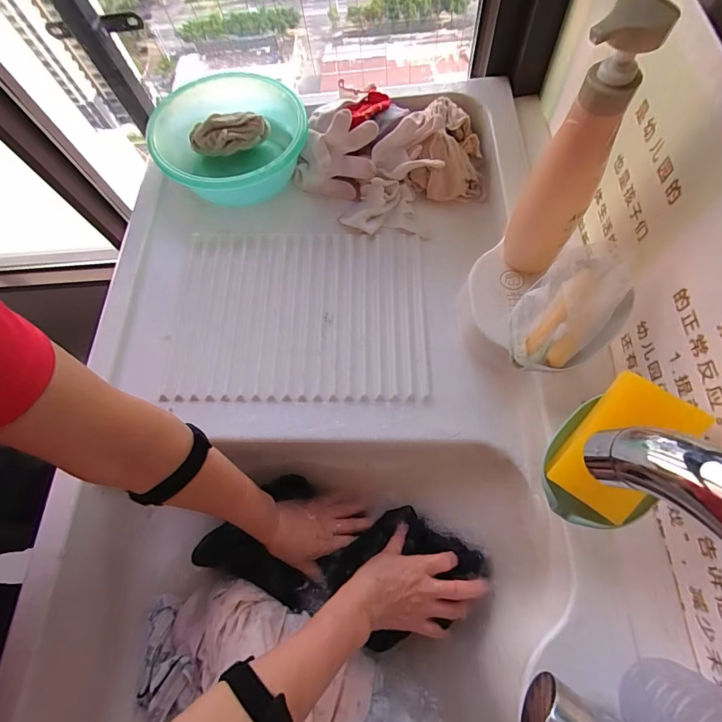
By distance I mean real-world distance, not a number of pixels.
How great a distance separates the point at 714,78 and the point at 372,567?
0.528 metres

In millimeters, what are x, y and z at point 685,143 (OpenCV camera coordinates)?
(261, -175, 306)

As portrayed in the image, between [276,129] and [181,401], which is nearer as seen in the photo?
[181,401]

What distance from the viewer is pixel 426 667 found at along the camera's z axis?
43.7cm

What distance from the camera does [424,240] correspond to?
553 mm

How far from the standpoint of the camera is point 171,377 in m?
0.480

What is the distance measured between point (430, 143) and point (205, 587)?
0.690m

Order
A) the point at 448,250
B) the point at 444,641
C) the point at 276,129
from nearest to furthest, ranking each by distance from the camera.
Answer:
the point at 444,641, the point at 448,250, the point at 276,129

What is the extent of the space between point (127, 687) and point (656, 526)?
592 millimetres

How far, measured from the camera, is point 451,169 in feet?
1.770

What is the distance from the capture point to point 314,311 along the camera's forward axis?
20.09 inches

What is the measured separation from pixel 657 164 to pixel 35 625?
74.2cm

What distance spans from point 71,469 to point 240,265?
34.0 cm

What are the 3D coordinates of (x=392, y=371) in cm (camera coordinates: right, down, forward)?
(3.9, 1.3, 47.8)

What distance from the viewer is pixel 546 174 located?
0.354 m

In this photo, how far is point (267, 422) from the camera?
0.464 m

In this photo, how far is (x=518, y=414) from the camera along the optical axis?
0.452 meters

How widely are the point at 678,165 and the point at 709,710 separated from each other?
0.383m

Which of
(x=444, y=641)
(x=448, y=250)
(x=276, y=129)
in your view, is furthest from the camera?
(x=276, y=129)

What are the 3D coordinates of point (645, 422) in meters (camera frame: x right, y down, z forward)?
(0.218, 0.047, 0.291)

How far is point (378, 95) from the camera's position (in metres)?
0.576

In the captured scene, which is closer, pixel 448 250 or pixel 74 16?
pixel 448 250

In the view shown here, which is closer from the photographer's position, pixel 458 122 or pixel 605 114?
pixel 605 114
